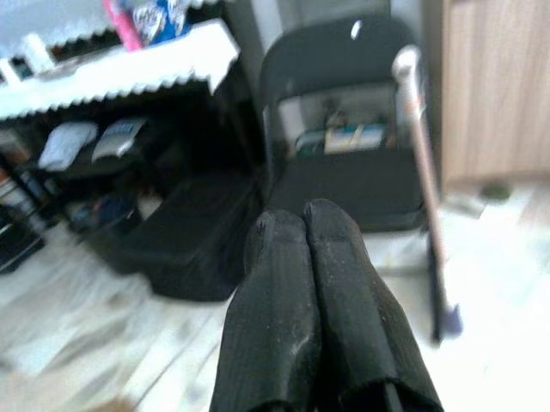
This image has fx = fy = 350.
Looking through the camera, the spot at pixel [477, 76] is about 106.0 cm away.
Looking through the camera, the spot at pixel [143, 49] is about 121.3 cm away.
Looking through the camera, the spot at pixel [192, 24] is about 129.9 cm away.
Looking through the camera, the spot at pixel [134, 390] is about 102.3 cm away.
